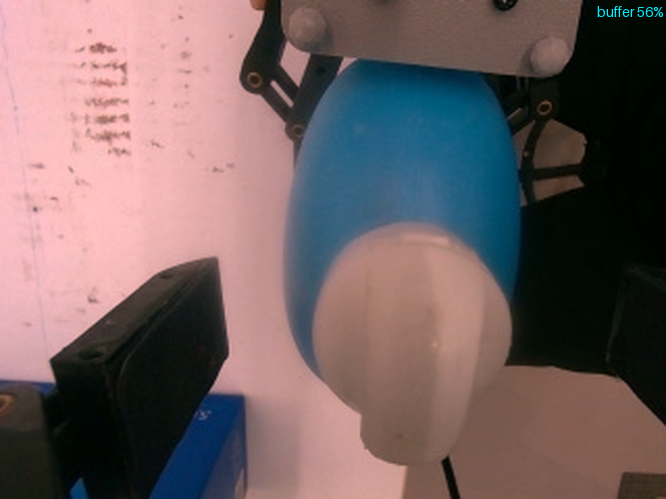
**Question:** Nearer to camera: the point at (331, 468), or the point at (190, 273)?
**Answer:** The point at (190, 273).

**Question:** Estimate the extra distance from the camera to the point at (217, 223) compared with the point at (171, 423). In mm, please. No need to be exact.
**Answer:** 266mm.

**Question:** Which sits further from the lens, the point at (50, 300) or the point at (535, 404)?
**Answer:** The point at (535, 404).

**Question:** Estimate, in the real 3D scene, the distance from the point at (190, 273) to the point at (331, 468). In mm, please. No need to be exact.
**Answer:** 390mm.

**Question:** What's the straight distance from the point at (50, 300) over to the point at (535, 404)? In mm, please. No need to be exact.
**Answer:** 1295mm.

